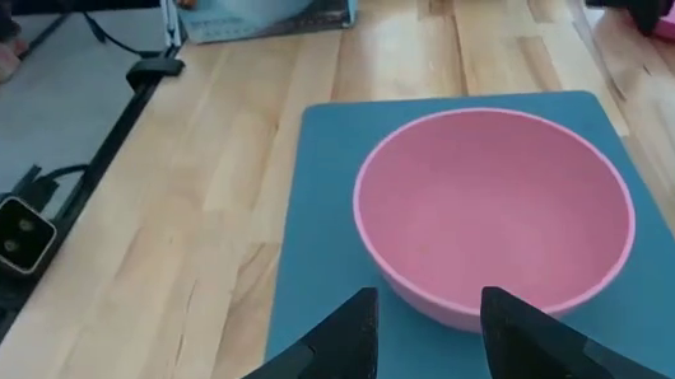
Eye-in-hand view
In the left-right direction, how far is the bowl at (493, 205) from the fingers? Answer: 0.057 m to the right
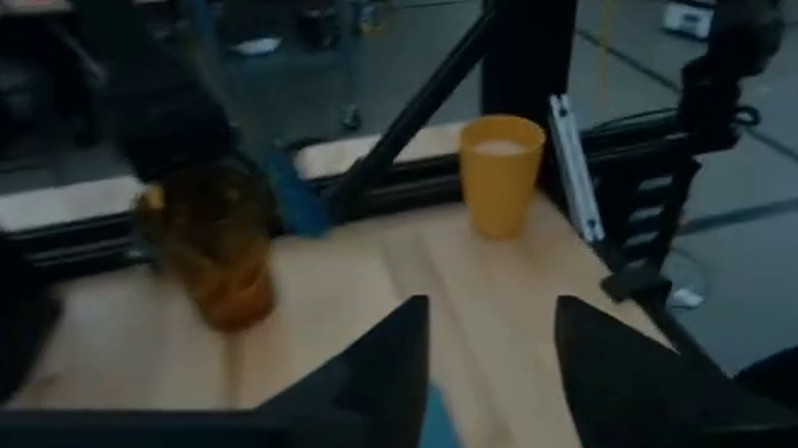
In the left-right direction, how far is the orange cup at (502, 140) from the fingers? Answer: 0.034 m to the right
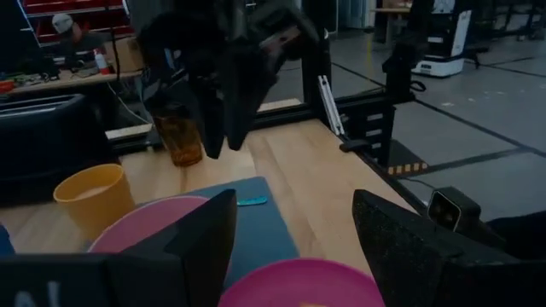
In the left-right direction, how far is the orange cup at (94, 196) from the fingers? Answer: 0.222 m to the left
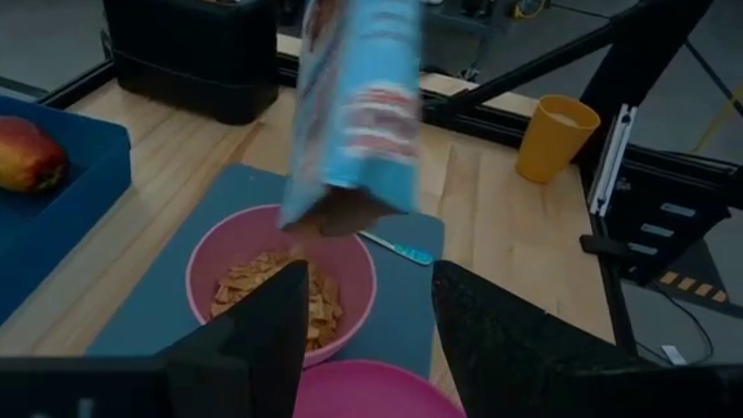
In the left-right direction, how far is the bowl at (247, 234) from the fingers? Answer: 0.097 m to the left
